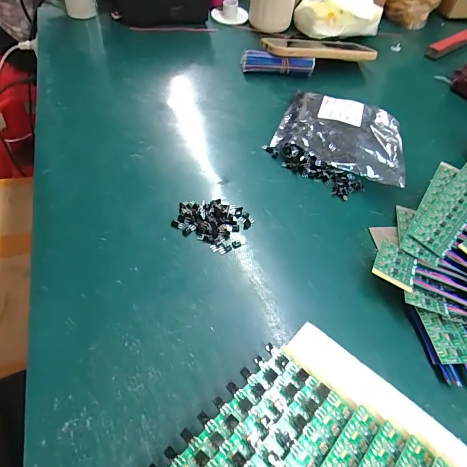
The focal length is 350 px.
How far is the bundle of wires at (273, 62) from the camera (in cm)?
50.6
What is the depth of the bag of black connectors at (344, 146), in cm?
40.6
